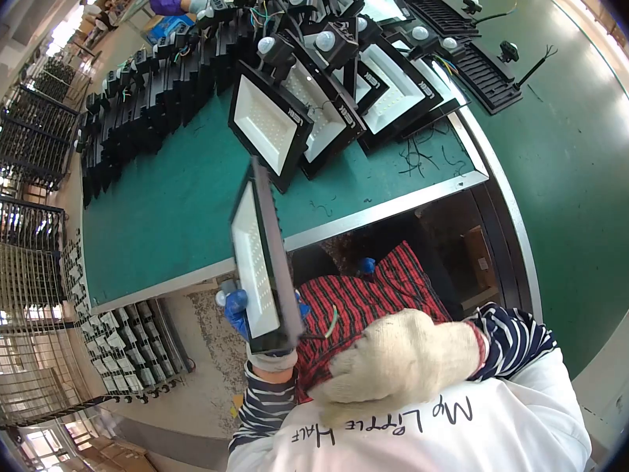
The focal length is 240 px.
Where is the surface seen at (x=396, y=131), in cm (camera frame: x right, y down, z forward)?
(11.5, -14.5, 30.1)

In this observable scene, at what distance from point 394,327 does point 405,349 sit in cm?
2.7

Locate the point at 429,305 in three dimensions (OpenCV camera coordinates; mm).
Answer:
(206, 126, 389)

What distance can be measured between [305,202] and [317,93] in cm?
15.5

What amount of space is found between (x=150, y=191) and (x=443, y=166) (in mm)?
546

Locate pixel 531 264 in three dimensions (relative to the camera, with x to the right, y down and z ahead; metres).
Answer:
(0.355, 0.048, 0.274)

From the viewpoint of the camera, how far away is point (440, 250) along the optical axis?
100.6 centimetres

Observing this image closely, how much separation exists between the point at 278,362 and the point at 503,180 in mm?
435

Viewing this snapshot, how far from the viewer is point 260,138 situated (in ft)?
1.135

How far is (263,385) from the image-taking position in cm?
28.3

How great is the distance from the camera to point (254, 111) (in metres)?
0.337

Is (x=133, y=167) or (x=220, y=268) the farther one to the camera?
(x=133, y=167)

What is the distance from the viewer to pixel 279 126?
303 mm

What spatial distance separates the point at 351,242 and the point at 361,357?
0.936 meters

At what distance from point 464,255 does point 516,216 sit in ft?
2.488

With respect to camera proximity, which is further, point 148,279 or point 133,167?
point 133,167

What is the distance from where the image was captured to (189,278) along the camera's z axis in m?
0.372

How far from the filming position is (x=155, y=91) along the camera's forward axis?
31.2cm

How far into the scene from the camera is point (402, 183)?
32.1 centimetres

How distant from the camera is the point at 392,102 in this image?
0.299 meters
